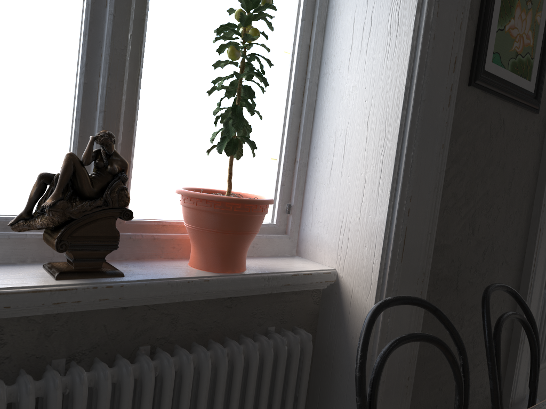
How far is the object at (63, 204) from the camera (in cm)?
104.8
